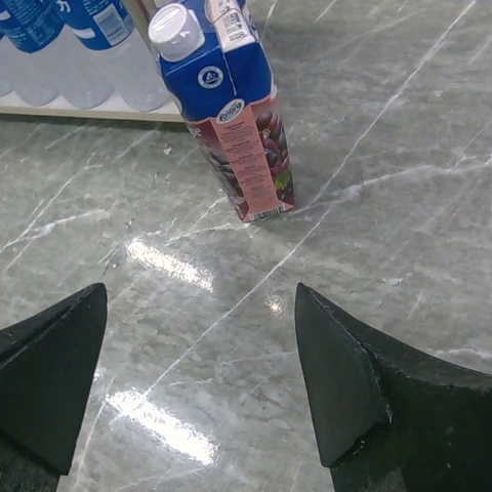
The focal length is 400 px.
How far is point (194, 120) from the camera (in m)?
0.29
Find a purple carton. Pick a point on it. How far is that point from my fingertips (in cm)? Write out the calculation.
Where the fingertips would meet: at (198, 294), depth ≈ 14.9 cm
Purple carton: at (215, 69), depth ≈ 25.0 cm
Ahead = object depth - fingertip depth = 25.0 - 14.9 = 10.1 cm
Right of the fingertips ≈ 0.7 cm
Down from the fingertips ≈ -12.7 cm
Total distance = √(ahead² + right² + down²) = √(10.1² + 0.7² + (-12.7)²) = 16.2 cm
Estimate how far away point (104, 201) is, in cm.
52.0
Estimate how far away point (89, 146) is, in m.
0.56
